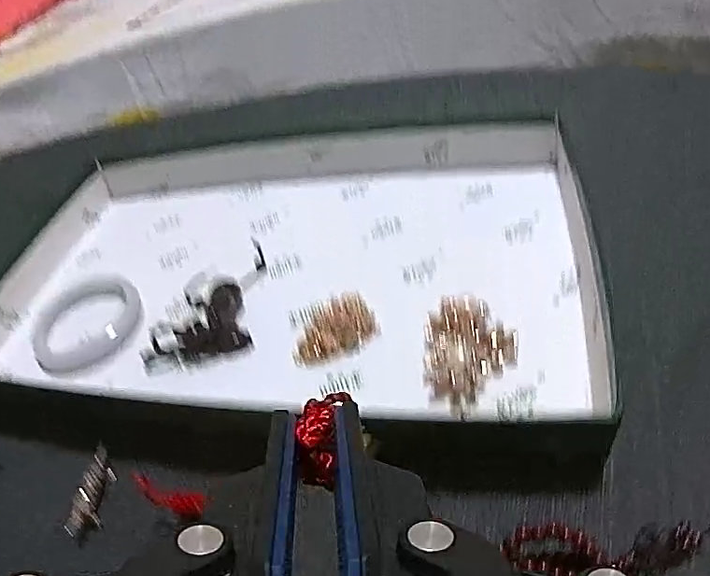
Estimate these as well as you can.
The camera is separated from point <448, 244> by 0.295 m.
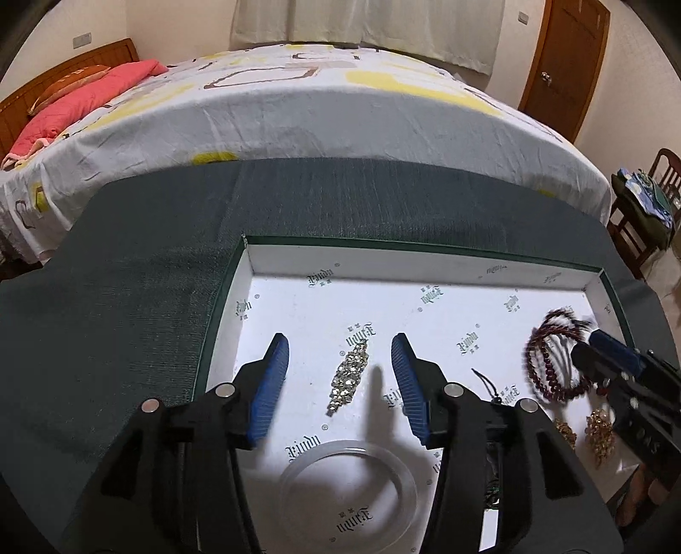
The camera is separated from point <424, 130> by 0.311 m.
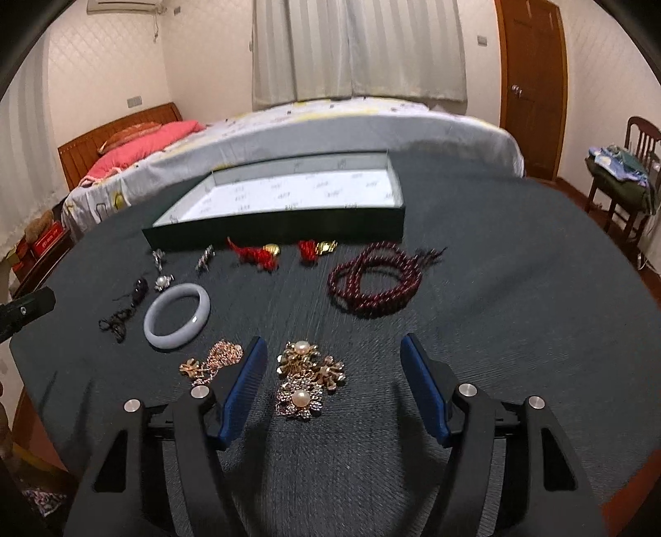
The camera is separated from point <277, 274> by 0.218 m.
